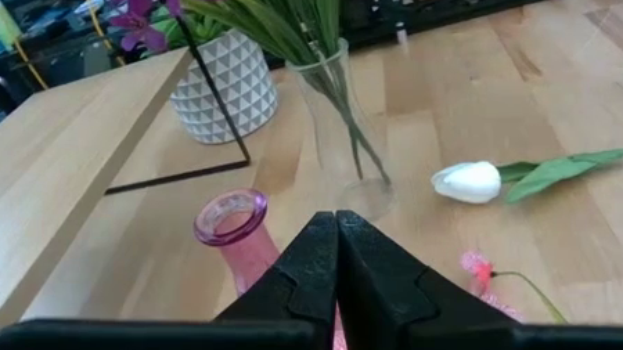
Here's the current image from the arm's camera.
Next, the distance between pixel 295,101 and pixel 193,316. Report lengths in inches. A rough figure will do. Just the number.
13

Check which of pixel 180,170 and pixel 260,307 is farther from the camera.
pixel 180,170

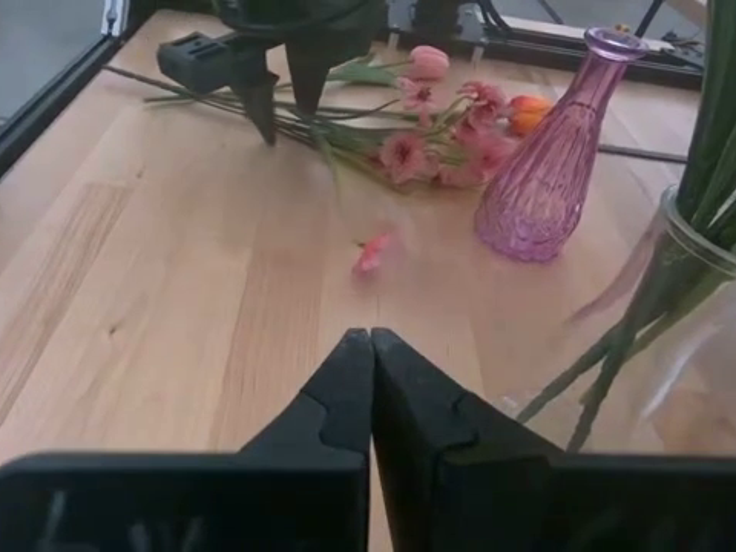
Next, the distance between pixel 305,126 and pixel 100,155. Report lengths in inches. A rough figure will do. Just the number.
7

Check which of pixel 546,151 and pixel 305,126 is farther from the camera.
pixel 305,126

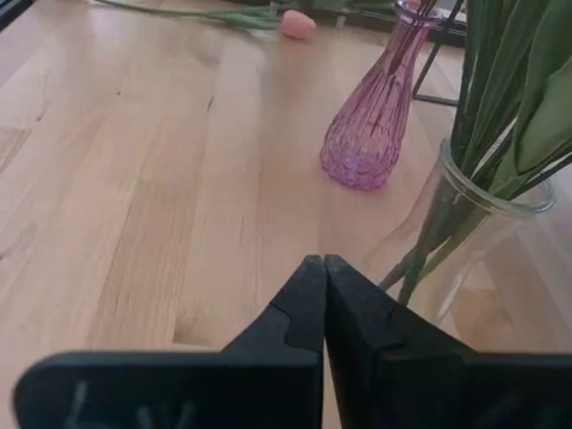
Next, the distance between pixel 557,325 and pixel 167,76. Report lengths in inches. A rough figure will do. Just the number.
16

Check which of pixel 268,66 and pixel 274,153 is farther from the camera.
pixel 268,66

